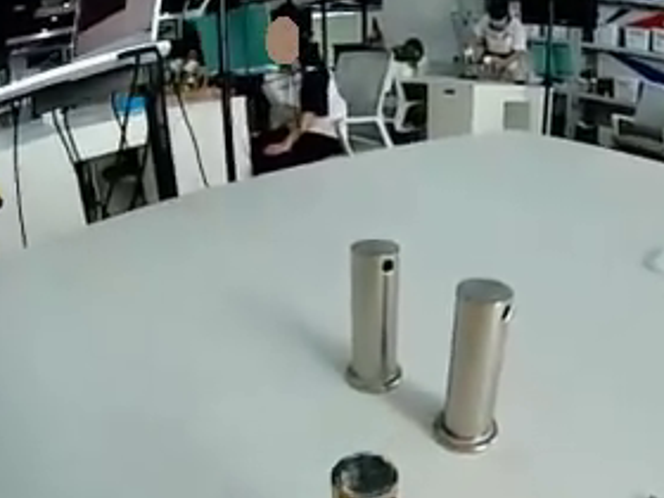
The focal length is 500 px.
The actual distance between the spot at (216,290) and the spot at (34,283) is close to 6.5 inches.
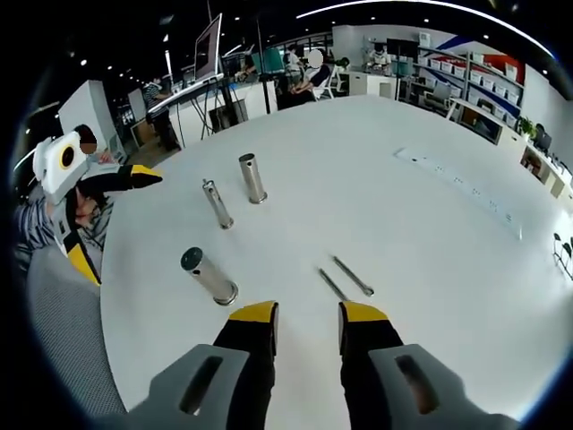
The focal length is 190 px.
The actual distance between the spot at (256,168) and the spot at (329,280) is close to 5.9 inches.
